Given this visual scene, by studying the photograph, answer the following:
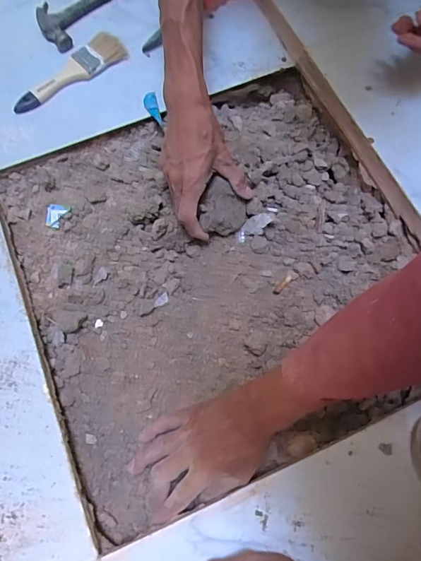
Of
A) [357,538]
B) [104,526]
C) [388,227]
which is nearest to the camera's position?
[357,538]

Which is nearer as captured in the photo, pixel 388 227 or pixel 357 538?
pixel 357 538

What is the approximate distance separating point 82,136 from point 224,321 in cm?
34.6

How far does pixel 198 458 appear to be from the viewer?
435 mm

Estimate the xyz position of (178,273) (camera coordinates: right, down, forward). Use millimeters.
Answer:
(-44, -10, 567)

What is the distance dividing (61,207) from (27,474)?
34.9 centimetres

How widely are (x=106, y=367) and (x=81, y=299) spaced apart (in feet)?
0.32

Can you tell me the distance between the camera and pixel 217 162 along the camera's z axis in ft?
1.72

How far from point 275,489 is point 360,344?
0.657 ft

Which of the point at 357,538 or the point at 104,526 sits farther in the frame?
the point at 104,526

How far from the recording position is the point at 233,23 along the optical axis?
673 mm

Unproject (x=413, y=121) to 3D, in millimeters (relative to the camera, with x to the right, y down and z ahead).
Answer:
(277, -217, 561)

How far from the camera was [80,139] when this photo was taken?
23.99 inches

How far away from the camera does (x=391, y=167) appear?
53.9cm

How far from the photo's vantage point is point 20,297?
51.8 centimetres

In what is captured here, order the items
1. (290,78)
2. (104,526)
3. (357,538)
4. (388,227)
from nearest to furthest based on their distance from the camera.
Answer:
(357,538) → (104,526) → (388,227) → (290,78)

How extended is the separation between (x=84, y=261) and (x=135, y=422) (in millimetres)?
223

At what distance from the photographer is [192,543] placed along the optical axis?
0.42m

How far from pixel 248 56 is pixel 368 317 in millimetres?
495

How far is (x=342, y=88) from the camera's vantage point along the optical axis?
57.7 cm

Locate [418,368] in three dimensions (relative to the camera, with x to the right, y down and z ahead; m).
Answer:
(0.171, 0.072, 0.338)

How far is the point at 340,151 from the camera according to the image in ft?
2.05
